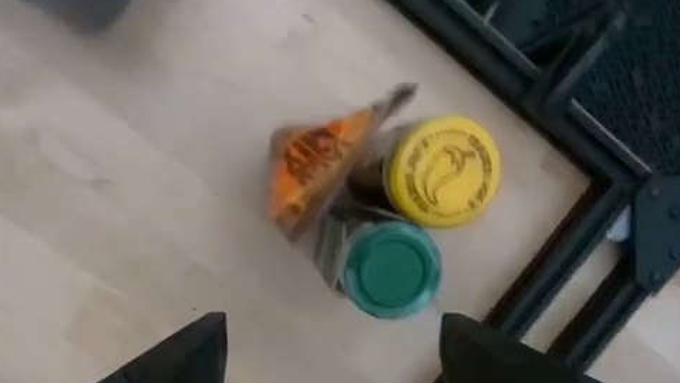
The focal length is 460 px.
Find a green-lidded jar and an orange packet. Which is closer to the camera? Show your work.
Green-lidded jar: pixel (377, 255), depth: about 19.9 cm
Orange packet: pixel (317, 153), depth: about 24.0 cm
Depths: 19.9 < 24.0
Answer: green-lidded jar
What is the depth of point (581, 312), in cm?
32.1
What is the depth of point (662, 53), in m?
0.287
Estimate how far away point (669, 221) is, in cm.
29.8
